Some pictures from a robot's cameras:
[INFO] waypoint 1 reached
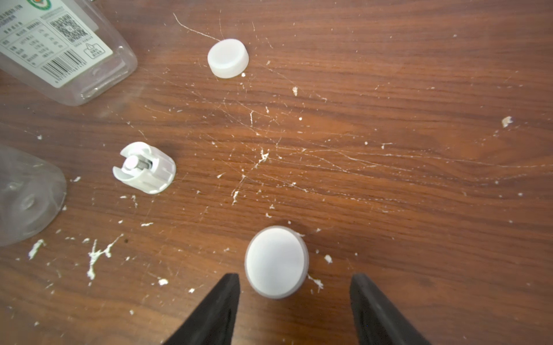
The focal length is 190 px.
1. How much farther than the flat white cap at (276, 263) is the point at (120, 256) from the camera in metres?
0.026 m
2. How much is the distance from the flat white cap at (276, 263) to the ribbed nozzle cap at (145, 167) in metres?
0.122 m
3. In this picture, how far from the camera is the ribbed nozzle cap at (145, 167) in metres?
0.150 m
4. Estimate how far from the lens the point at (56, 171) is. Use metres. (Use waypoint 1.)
0.174 m
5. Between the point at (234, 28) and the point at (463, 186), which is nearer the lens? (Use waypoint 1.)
the point at (463, 186)
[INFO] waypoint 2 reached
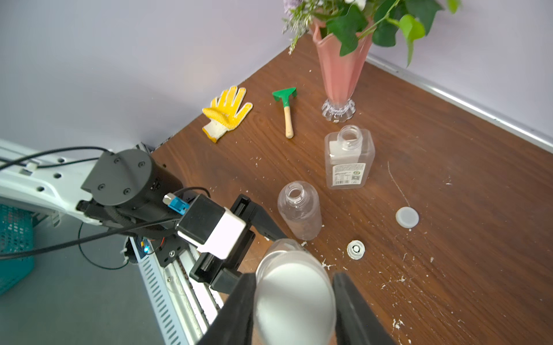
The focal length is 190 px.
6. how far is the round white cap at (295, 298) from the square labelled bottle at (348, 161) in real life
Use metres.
0.310 m
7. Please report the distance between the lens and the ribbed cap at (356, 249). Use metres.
0.384 m
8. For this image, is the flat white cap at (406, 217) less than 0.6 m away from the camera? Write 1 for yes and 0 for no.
1
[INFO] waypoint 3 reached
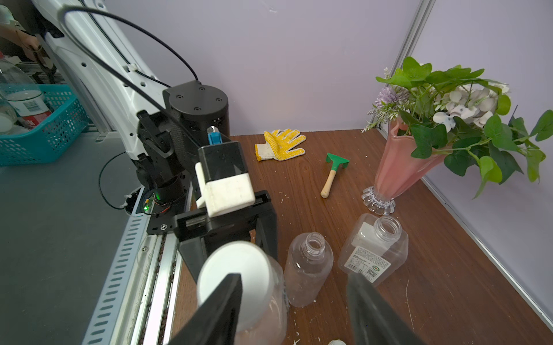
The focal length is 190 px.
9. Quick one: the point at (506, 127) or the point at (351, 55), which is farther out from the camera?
the point at (351, 55)
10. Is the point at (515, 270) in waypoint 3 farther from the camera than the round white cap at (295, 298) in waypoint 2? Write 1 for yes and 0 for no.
1
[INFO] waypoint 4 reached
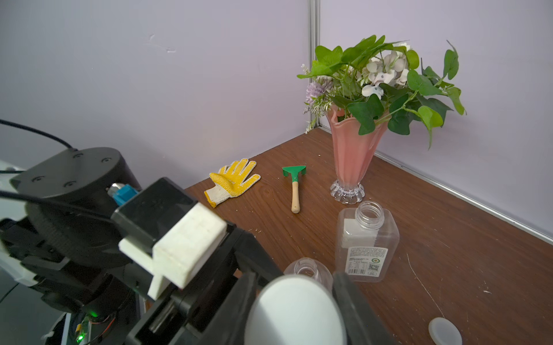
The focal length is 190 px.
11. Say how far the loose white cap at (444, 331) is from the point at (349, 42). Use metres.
0.686 m
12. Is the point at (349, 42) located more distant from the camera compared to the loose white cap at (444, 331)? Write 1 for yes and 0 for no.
1
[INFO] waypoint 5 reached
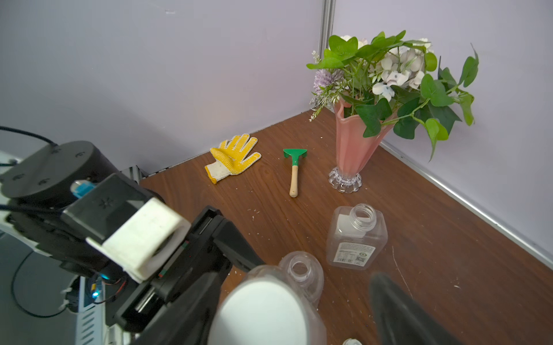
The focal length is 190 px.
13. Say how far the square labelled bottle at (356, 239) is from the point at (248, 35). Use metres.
0.582 m
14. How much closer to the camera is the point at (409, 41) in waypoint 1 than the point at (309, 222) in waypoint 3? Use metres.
0.301 m
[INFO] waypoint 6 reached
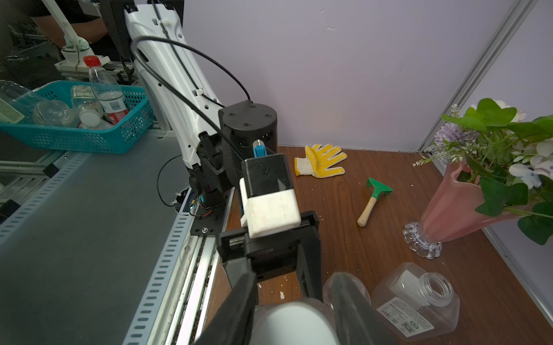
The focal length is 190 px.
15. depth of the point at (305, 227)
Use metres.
0.201 m
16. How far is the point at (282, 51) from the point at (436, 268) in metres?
0.664 m
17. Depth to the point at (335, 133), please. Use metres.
0.735 m
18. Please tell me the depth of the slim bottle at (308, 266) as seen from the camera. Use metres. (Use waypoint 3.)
0.280 m
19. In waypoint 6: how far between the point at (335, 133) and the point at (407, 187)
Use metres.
0.293 m
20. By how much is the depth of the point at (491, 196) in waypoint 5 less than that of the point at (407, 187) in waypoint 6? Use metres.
0.177 m
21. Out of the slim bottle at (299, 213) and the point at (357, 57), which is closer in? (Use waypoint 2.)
the slim bottle at (299, 213)
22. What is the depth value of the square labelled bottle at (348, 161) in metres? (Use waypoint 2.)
0.360 m
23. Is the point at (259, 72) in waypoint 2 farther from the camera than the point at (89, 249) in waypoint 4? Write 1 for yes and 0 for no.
1
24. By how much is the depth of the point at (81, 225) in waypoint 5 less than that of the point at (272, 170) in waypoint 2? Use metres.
0.411 m
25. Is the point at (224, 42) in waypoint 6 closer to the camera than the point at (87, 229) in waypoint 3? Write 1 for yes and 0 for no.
0
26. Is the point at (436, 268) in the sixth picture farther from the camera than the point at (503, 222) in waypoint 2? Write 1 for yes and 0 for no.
1
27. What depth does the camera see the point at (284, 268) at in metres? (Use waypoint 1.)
0.118 m
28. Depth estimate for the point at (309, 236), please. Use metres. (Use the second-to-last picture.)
0.458 m
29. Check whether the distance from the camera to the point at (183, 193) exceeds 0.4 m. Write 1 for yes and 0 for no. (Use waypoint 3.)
1
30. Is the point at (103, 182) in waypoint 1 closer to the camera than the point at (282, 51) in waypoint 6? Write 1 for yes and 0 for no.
1
